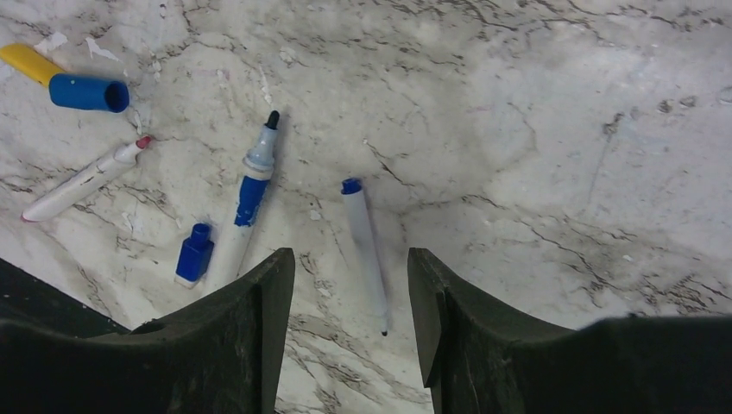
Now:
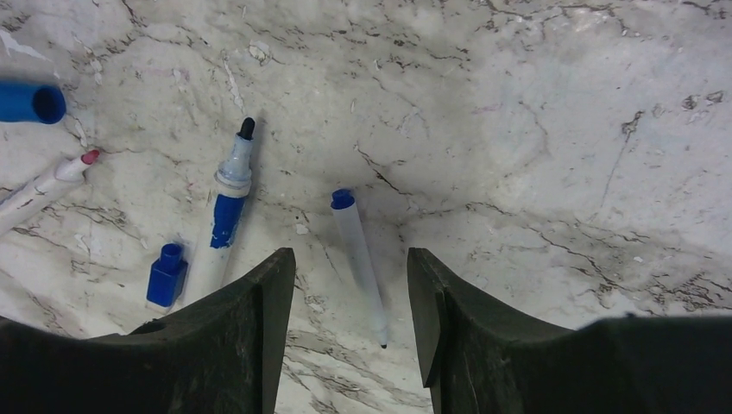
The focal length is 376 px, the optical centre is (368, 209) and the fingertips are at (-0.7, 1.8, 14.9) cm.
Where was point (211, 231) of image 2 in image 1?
[236, 210]
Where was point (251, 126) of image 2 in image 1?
[276, 117]
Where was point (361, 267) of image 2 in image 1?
[366, 255]
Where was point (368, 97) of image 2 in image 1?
[376, 96]
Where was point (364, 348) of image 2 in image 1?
[367, 336]
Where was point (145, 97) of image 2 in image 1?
[192, 93]
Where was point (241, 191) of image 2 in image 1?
[264, 175]
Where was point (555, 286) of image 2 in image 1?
[548, 282]
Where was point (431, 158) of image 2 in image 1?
[430, 152]
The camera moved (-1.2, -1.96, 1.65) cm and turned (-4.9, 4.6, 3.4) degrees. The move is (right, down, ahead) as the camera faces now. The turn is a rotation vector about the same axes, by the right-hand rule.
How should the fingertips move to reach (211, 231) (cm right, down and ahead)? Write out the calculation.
In image 1: (236, 210)
Lens distortion: small
With the camera's turn undone = (236, 210) rotated by (4.9, -4.6, -3.4) degrees = (200, 186)
Shift in y = 186 - 231 = -45 px
Pixels from centre = 186 - 209 = -23 px
Depth = (focal length × move down - pixels from centre × move ahead) / shift = (376 × (-1.96) - (-23) × 1.65) / (-45) = (-736.96 - (-37.95)) / (-45) = -699.01 / (-45) = 15.5 cm
Right of the camera = (x - centre x) × depth / focal length = (211 - 368) × 15.5 / 376 = -6.5 cm
Down from the camera = (y - centre y) × depth / focal length = (231 - 209) × 15.5 / 376 = 0.9 cm
From the fingertips = (right, down, depth) - fingertips = (-6.5, 0.9, 15.5) - (-0.7, 1.8, 14.9) = (-5.8, -0.9, 0.6) cm
Between the fingers? no
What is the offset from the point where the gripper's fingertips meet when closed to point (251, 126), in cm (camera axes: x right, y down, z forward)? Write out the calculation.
In image 1: (276, 117)
Lens distortion: small
With the camera's turn undone = (276, 117) rotated by (4.9, -4.6, -3.4) degrees = (234, 86)
Shift in y = 86 - 126 = -40 px
Pixels from centre = 86 - 209 = -123 px
Depth = (focal length × move down - pixels from centre × move ahead) / shift = (376 × (-1.96) - (-123) × 1.65) / (-40) = (-736.96 - (-202.95)) / (-40) = -534.01 / (-40) = 13.4 cm
Right of the camera = (x - centre x) × depth / focal length = (251 - 368) × 13.4 / 376 = -4.2 cm
Down from the camera = (y - centre y) × depth / focal length = (126 - 209) × 13.4 / 376 = -3.0 cm
From the fingertips = (right, down, depth) - fingertips = (-4.2, -3.0, 13.4) - (-0.7, 1.8, 14.9) = (-3.5, -4.8, -1.5) cm
Between the fingers? no
